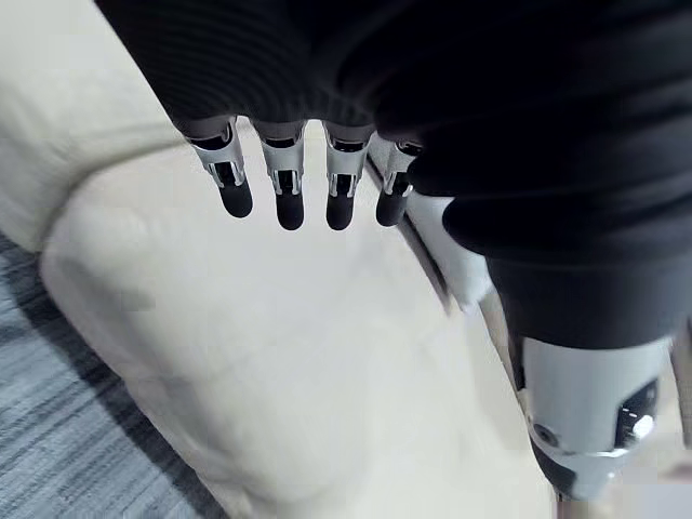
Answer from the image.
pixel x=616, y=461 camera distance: 0.068 m
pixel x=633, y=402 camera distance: 0.059 m
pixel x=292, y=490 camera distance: 0.307 m
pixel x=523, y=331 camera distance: 0.063 m
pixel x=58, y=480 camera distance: 0.441 m
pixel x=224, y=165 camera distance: 0.130 m
